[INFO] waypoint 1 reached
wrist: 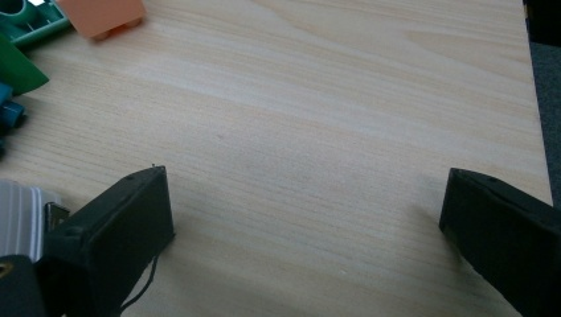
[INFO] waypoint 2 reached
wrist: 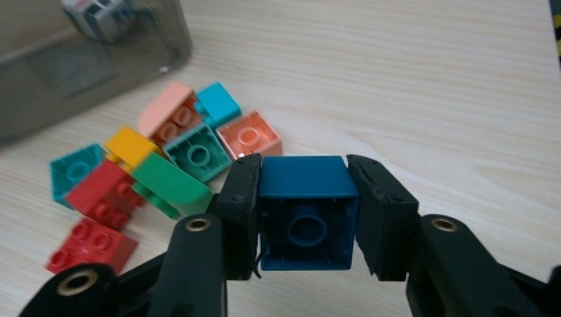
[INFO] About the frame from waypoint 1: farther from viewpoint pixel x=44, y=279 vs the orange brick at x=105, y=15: orange brick at x=105, y=15
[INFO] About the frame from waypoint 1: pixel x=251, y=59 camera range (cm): 14
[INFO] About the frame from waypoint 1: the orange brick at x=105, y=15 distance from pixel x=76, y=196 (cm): 8
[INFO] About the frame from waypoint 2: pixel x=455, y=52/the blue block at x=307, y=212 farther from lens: pixel x=455, y=52
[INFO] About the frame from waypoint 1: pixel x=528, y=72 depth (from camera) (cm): 13
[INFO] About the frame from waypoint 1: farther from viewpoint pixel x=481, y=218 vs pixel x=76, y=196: pixel x=76, y=196
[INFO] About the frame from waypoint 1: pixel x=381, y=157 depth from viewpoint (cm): 11
